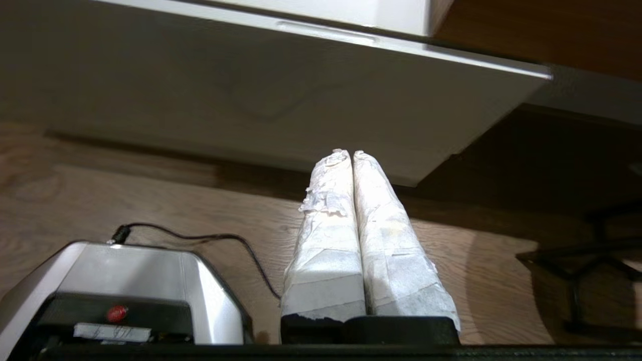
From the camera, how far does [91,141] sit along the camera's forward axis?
3.049 ft

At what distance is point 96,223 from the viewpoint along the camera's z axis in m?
0.864

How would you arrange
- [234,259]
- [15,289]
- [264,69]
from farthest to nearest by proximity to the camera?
[234,259] → [15,289] → [264,69]

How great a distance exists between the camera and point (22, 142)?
942mm

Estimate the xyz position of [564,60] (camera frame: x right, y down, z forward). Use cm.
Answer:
(28.4, -14.5, 38.0)

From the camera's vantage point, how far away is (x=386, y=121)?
55.1cm

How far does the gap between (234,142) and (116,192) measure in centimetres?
42.5

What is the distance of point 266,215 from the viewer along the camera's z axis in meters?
0.896

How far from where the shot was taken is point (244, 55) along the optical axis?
1.460 feet

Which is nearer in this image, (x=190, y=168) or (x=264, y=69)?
(x=264, y=69)

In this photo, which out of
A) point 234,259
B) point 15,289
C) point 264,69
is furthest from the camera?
point 234,259

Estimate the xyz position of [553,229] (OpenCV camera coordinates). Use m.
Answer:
(0.669, 0.138, 0.936)

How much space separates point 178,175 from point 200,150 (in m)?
0.156

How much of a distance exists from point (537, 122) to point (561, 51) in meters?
0.790

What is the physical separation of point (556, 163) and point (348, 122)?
0.803 metres

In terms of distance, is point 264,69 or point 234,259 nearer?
point 264,69

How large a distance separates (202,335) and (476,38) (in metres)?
0.619

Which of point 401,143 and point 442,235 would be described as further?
point 442,235

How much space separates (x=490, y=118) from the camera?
49.4 centimetres

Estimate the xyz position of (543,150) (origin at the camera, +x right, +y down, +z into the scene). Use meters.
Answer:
(0.687, -0.101, 1.007)

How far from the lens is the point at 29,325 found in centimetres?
55.5

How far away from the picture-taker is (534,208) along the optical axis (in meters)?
0.947

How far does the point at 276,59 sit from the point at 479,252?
76.3cm
